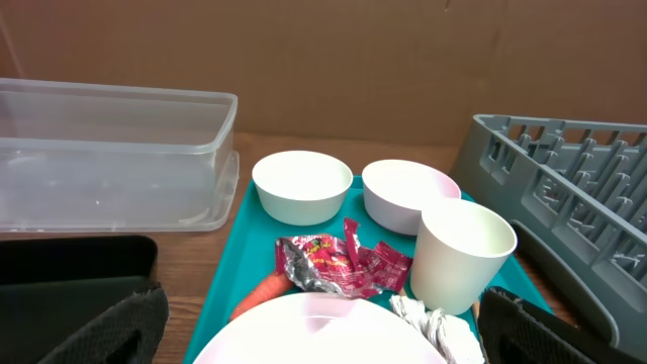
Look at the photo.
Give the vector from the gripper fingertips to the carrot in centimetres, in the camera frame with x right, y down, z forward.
(-4.1, 5.4, 18.7)
